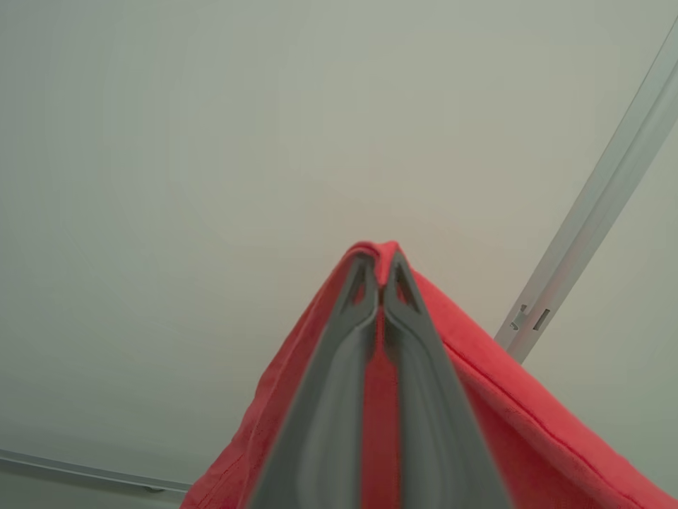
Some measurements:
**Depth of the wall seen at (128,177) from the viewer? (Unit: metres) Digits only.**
0.358

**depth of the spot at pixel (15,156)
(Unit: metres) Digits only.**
0.347

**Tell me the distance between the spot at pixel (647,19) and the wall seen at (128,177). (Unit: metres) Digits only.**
0.551

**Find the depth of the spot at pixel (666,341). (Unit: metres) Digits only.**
0.460

